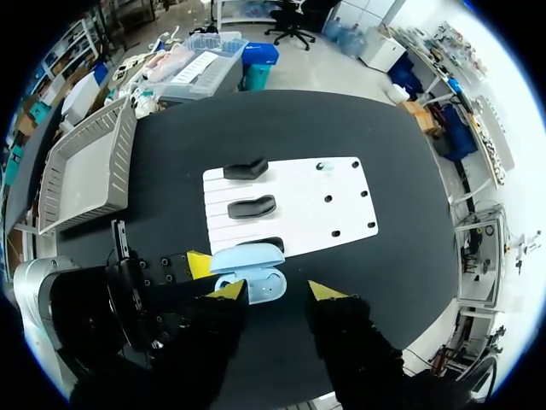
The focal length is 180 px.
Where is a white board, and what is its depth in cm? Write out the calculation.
Location: (305, 221)
Edges: (284, 161), (296, 255)
Size in the image = √((296 − 284)² + (255 − 161)²) = 95 px
Real size ≈ 15.9 cm
Depth = focal length × real size / size in the image = 180 × 15.9 / 95 = 30.1 cm
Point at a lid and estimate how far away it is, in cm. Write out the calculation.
Location: (251, 255)
Edges: (210, 262), (280, 252)
Size in the image = √((280 − 210)² + (262 − 252)²) = 71 px
Real size ≈ 4.4 cm
Depth = focal length × real size / size in the image = 180 × 4.4 / 71 = 11.2 cm
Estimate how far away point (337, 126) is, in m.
0.348
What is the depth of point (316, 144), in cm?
32.9
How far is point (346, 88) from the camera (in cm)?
143.8
